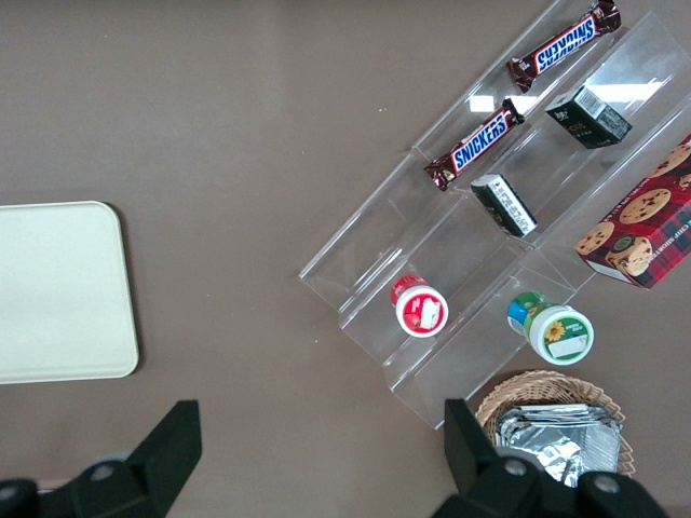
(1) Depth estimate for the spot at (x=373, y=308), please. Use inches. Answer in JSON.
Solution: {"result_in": 23.3}
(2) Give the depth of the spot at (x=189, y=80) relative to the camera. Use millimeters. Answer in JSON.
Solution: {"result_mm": 573}
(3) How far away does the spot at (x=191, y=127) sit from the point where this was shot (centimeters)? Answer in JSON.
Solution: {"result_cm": 58.2}
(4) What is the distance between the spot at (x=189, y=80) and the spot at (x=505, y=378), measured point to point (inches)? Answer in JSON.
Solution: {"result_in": 24.1}
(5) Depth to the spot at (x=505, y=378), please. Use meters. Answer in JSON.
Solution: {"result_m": 0.637}
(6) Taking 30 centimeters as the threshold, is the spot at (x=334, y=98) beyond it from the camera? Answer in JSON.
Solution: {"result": true}
